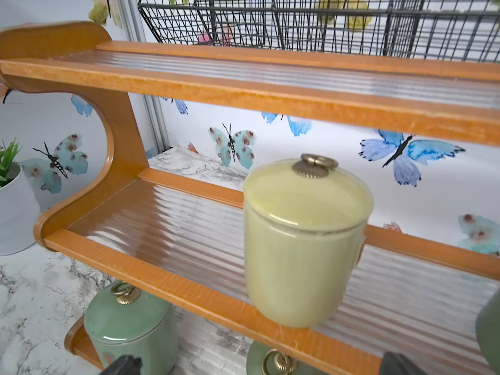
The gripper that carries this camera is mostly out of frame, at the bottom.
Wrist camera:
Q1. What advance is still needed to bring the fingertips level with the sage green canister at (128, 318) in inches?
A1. 4.4 inches

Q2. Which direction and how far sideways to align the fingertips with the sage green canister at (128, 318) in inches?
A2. left 4.6 inches

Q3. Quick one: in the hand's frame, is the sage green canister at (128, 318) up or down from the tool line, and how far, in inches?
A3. down 3.5 inches

